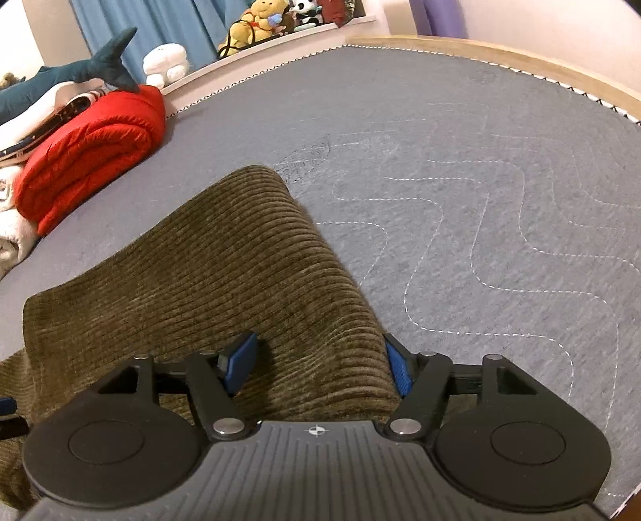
Taking depth into account, point x=203, y=332 and point x=199, y=108 are 1.090 m apart.
The camera depth at point x=299, y=223 is 0.170 m.
The depth of point x=70, y=229 is 0.577 m.
